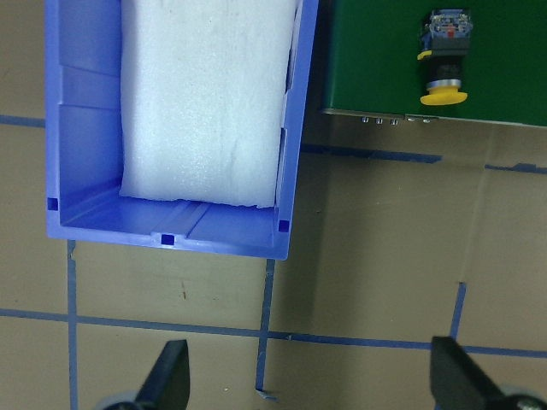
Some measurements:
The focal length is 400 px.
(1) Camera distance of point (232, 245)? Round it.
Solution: 33 centimeters.
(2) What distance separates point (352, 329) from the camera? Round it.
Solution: 50 centimeters.
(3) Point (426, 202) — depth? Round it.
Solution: 47 centimeters.
